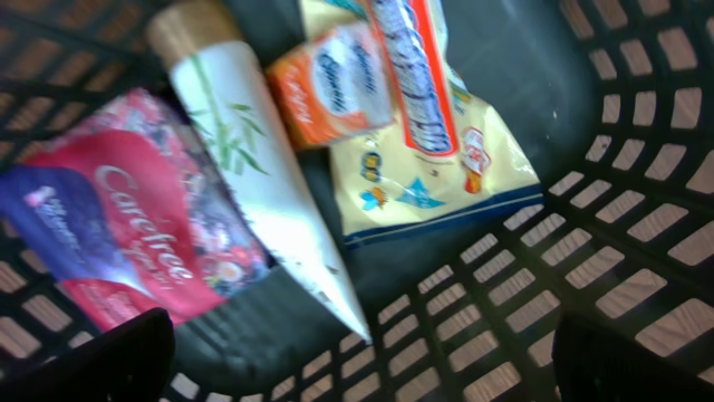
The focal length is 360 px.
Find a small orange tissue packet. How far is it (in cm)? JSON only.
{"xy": [326, 78], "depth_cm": 19.3}
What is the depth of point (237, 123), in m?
0.192
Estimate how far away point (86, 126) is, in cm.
19.3
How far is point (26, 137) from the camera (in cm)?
20.9
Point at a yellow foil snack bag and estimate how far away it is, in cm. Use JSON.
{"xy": [437, 171], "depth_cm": 22.3}
